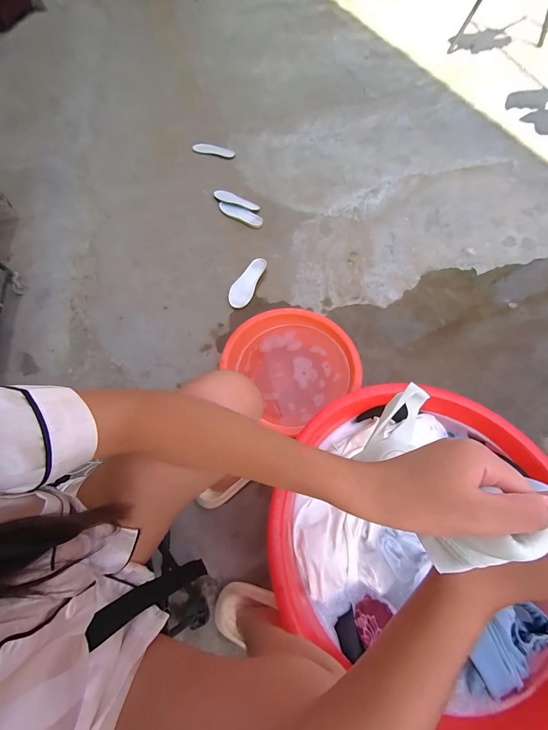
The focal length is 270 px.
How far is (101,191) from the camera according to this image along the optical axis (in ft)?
4.18

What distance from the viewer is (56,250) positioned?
115.4 cm

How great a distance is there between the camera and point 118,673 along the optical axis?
311 mm

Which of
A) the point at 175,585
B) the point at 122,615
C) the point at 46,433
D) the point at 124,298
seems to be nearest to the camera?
the point at 46,433

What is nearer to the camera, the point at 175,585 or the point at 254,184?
the point at 175,585

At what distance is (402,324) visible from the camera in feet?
2.98

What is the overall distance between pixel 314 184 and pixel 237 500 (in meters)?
1.29

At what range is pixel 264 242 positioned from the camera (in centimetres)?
111.5

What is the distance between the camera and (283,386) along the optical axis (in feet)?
2.42

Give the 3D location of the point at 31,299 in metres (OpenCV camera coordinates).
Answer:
(-0.898, -0.243, 1.014)

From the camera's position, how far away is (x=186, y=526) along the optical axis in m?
0.65

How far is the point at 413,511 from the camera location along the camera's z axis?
0.540 feet

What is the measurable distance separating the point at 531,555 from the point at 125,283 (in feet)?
3.86

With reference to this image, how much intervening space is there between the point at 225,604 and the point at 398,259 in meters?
1.17

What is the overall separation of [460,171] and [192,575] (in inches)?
70.13

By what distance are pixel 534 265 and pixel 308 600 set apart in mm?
1315

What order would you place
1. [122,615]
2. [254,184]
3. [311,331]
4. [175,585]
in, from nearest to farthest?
[122,615] < [175,585] < [311,331] < [254,184]

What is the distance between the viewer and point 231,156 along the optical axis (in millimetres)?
1402

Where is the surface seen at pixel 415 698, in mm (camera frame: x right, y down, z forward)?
(86, 202, 166)

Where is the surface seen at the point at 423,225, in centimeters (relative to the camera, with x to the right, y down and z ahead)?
(60.4, -56.6, 110.9)

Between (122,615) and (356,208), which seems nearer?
(122,615)

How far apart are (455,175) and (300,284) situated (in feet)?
3.14

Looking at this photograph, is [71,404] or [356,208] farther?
[356,208]
